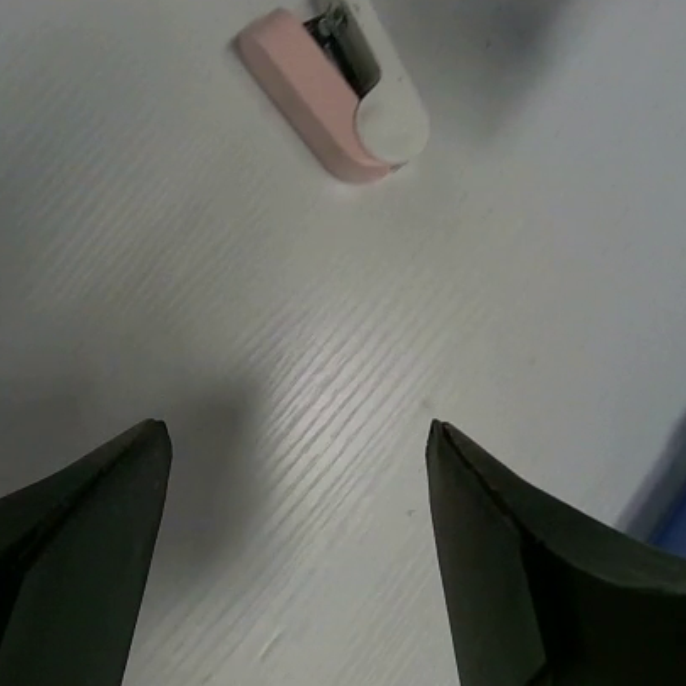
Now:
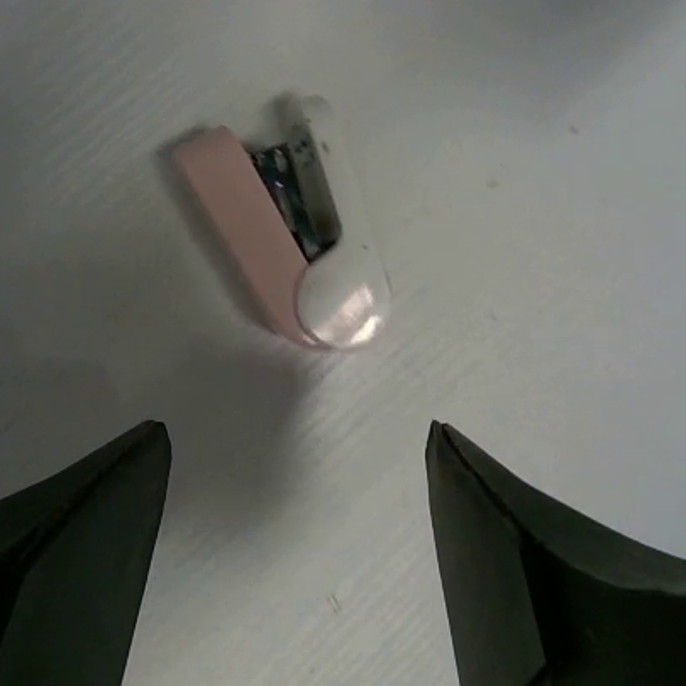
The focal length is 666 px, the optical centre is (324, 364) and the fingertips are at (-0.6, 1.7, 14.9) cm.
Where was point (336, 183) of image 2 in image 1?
[369, 33]
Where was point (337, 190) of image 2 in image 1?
[371, 39]
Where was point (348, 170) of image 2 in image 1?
[376, 24]
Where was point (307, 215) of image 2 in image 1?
[352, 65]
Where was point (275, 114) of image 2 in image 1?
[311, 3]
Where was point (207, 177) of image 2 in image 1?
[275, 42]
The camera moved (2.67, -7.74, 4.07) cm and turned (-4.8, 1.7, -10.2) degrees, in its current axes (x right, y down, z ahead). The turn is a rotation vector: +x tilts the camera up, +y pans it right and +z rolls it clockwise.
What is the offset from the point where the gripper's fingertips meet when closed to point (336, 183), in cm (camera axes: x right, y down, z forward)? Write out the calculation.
In image 1: (369, 33)
Lens distortion: small
With the camera's turn undone = (369, 33) rotated by (4.8, -1.7, 10.2) degrees = (416, -26)
Disparity in y = -26 - 183 = -209 px
Pixels from centre = -26 - 364 = -390 px
Depth = (focal length × move down - pixels from centre × move ahead) / disparity = (666 × (-7.74) - (-390) × 4.07) / (-209) = (-5154.84 - (-1587.3)) / (-209) = -3567.54 / (-209) = 17.1 cm
Right of the camera = (x - centre x) × depth / focal length = (336 - 324) × 17.1 / 666 = 0.3 cm
Down from the camera = (y - centre y) × depth / focal length = (183 - 364) × 17.1 / 666 = -4.6 cm
Offset = (right, down, depth) - fingertips = (0.3, -4.6, 17.1) - (-0.6, 1.7, 14.9) = (0.9, -6.3, 2.2) cm
Would closing now pinch that exact spot? no
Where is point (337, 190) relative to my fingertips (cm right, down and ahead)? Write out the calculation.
In image 1: (371, 39)
Lens distortion: small
With the camera's turn undone = (371, 39) rotated by (4.8, -1.7, 10.2) degrees = (417, -19)
Disparity in y = -19 - 190 = -209 px
Pixels from centre = -19 - 364 = -383 px
Depth = (focal length × move down - pixels from centre × move ahead) / disparity = (666 × (-7.74) - (-383) × 4.07) / (-209) = (-5154.84 - (-1558.81)) / (-209) = -3596.03 / (-209) = 17.2 cm
Right of the camera = (x - centre x) × depth / focal length = (337 - 324) × 17.2 / 666 = 0.3 cm
Down from the camera = (y - centre y) × depth / focal length = (190 - 364) × 17.2 / 666 = -4.5 cm
Offset = (right, down, depth) - fingertips = (0.3, -4.5, 17.2) - (-0.6, 1.7, 14.9) = (0.9, -6.2, 2.3) cm
Would closing now pinch that exact spot? no
